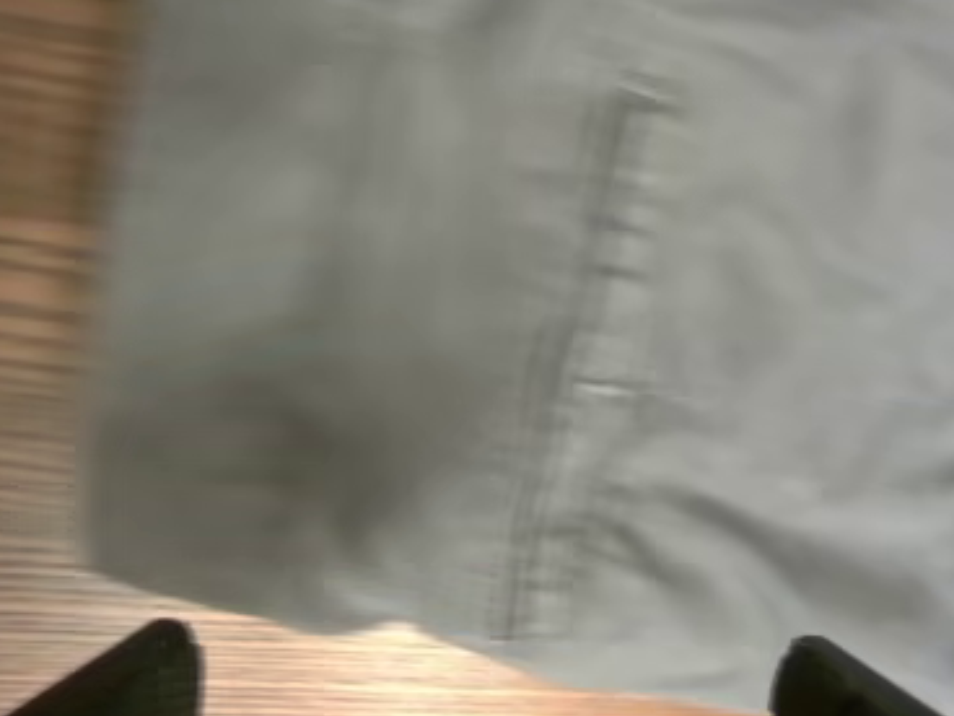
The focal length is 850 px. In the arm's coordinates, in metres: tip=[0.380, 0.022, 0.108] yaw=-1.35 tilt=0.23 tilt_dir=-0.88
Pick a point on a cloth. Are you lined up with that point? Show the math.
Cloth: at (711, 297)
Going straight down, the gripper lands at: (389, 341)
Gap right in the image ≈ 0.083 m
Gap up in the image ≈ 0.007 m
Image right, in the arm's axes = (cos(yaw), sin(yaw)) = (cos(-1.35), sin(-1.35)) = (0.219, -0.976)
Image up, in the arm's axes = (-sin(yaw), cos(yaw)) = (0.976, 0.219)
Move = gap right × image right + gap up × image up = 0.083 × (0.219, -0.976) + 0.007 × (0.976, 0.219) = (0.025, -0.079) m
Target = tip + move = (0.380, 0.022) + (0.025, -0.079) = (0.405, -0.057) m
Distance to move = √(0.025² + (-0.079)²) = 0.083 m
Lined up (within 0.02 m)? 0.083 ≥ 0.02, so no
